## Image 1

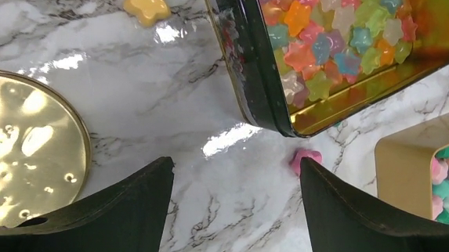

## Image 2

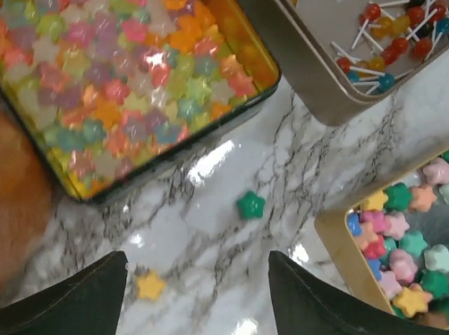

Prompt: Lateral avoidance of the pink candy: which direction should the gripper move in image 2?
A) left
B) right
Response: A) left

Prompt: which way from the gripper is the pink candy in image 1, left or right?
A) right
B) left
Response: A) right

